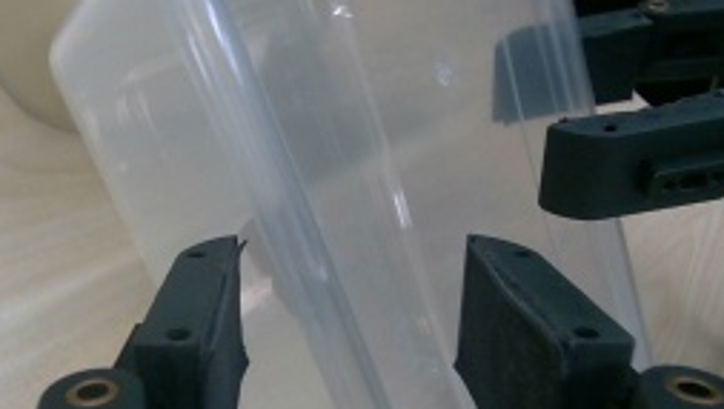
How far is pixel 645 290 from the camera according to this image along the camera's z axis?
0.32m

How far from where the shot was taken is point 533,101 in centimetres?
17.6

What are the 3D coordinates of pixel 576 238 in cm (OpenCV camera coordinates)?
(6.7, 1.1, 20.3)

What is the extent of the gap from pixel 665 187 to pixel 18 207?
0.570 ft

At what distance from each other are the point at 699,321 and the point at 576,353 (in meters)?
0.31

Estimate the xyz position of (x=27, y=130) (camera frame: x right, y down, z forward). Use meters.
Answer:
(-0.111, -0.025, 0.198)

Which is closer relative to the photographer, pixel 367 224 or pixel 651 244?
pixel 367 224

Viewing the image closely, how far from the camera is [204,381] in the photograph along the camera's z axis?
0.07m

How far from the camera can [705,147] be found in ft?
0.45

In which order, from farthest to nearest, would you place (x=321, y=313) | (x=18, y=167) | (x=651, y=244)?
(x=651, y=244) > (x=18, y=167) > (x=321, y=313)

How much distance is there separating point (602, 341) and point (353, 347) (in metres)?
0.04

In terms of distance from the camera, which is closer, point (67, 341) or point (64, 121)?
point (67, 341)

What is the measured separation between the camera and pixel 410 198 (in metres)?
0.17

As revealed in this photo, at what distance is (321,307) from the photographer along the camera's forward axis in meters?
0.09

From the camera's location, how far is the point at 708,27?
172 mm

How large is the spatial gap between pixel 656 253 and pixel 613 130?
0.809 feet

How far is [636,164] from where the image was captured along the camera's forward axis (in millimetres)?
135

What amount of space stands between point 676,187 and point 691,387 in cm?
8.0

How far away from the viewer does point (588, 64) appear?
0.565ft

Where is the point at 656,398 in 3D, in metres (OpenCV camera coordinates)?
(0.029, 0.019, 0.063)

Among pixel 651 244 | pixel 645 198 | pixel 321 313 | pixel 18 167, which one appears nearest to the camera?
pixel 321 313

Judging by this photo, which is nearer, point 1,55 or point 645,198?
point 645,198

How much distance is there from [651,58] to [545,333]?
5.11 inches
